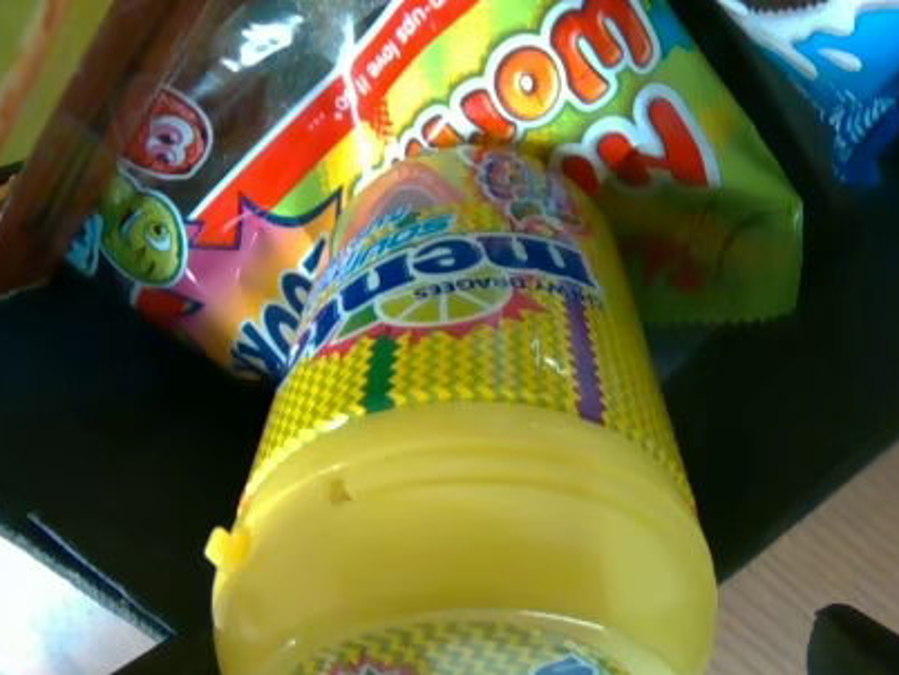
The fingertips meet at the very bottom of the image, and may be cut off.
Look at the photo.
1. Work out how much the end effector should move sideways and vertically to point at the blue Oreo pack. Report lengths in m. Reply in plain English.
The move is 0.052 m right and 0.074 m up.
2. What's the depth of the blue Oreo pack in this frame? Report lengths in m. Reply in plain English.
The depth is 0.111 m.
